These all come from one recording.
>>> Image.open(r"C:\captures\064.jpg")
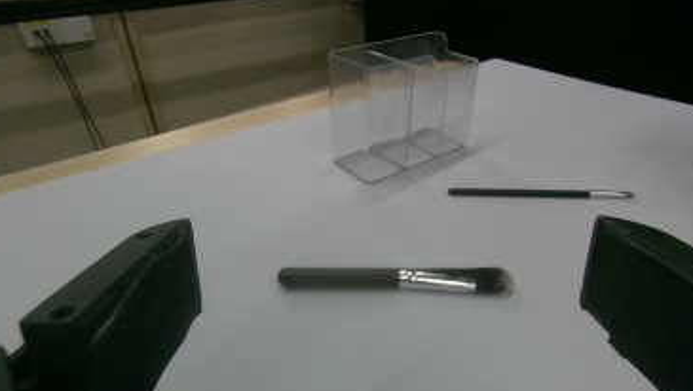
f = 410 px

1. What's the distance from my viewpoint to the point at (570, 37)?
35.7 in.
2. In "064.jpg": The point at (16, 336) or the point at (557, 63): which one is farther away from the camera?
The point at (557, 63).
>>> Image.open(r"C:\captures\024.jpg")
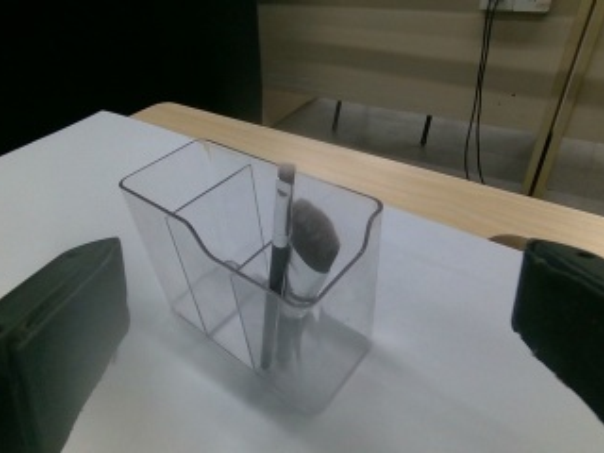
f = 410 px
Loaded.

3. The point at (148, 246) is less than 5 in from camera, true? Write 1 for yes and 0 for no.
0
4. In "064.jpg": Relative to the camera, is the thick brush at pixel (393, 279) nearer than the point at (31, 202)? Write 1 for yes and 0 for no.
1
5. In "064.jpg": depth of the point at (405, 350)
8.5 in.
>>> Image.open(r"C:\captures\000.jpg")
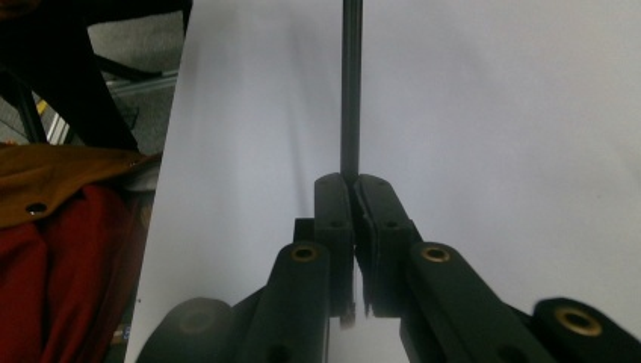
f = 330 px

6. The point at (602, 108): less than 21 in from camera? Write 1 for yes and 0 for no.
1
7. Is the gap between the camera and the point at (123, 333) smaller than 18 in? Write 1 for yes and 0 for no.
1
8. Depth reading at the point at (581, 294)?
6.4 in.
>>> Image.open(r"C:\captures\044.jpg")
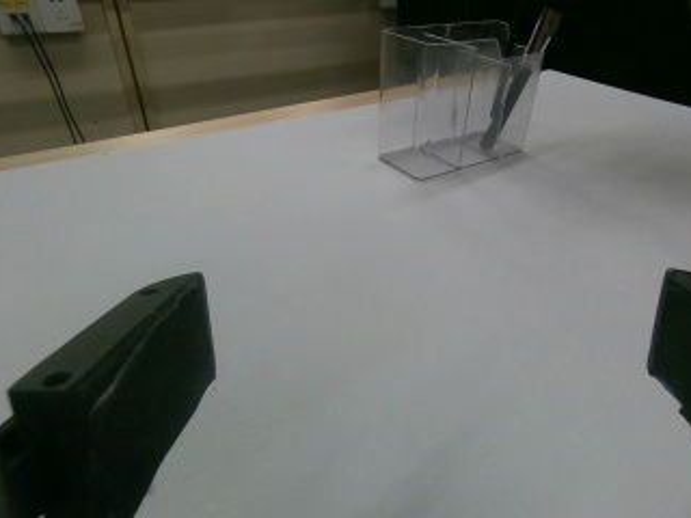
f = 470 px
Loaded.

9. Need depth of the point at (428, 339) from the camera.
8.8 in.
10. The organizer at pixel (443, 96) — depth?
12.9 in.
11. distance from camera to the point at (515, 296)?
9.8 in.
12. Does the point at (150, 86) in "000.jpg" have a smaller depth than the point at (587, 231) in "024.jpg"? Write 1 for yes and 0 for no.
0
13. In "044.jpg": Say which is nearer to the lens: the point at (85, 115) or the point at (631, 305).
The point at (631, 305).
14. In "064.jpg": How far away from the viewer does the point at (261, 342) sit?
8.7 in.
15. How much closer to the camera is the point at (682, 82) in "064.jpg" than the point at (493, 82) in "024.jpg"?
20.5 in.
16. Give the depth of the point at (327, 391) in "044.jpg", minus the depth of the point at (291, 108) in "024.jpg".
-73.9 in.
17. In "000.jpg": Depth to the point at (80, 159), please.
13.7 in.
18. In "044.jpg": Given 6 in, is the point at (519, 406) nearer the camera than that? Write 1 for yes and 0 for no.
0
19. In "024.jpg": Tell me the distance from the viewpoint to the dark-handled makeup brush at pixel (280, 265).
6.0 in.
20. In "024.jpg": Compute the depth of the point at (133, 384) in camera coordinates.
9.1 in.
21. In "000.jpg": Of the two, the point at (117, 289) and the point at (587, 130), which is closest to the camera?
The point at (587, 130).
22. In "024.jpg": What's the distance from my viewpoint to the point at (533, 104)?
48.9 in.
